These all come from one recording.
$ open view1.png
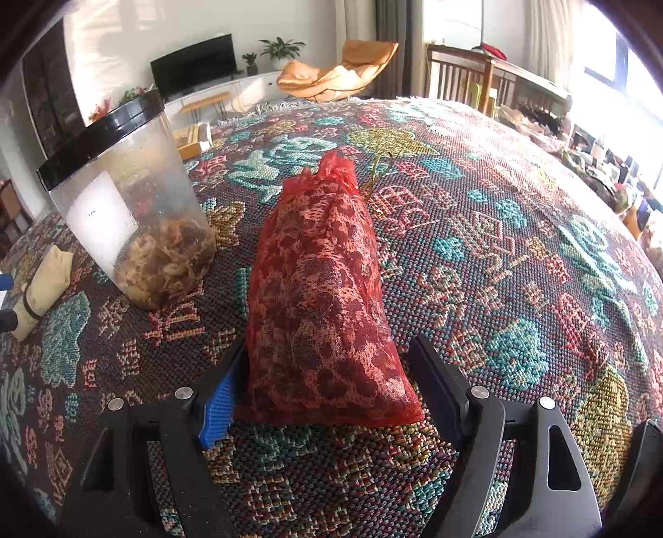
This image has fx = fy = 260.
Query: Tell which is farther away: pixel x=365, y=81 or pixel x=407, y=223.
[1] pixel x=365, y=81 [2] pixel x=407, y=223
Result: [1]
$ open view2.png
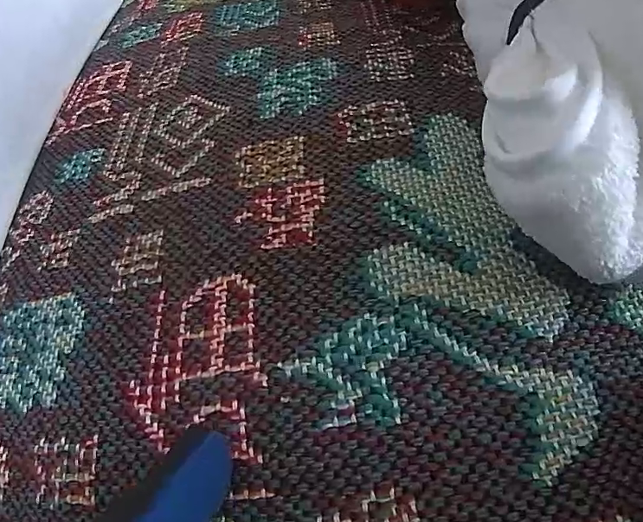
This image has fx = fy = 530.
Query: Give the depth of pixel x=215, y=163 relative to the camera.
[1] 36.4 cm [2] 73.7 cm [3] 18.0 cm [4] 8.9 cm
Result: [3]
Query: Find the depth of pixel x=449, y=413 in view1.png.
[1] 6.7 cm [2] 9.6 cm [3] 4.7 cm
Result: [1]
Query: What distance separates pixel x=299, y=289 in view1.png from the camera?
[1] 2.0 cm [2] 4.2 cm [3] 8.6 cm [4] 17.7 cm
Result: [3]
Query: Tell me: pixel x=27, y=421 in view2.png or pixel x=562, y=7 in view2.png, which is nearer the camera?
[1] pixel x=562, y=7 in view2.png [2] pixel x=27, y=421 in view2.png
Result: [1]
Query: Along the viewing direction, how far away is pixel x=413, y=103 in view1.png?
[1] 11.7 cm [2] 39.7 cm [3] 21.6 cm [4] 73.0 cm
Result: [2]
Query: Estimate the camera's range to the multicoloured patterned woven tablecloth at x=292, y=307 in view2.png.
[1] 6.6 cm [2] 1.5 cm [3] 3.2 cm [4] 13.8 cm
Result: [4]
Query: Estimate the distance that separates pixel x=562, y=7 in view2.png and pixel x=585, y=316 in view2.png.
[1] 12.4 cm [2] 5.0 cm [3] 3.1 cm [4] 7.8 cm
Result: [4]
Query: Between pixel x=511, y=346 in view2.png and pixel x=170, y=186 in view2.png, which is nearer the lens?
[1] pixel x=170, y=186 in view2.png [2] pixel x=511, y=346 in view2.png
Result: [2]
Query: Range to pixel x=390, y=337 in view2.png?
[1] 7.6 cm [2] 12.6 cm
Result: [2]
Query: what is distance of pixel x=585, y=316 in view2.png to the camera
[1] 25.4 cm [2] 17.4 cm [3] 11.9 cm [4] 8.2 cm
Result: [3]
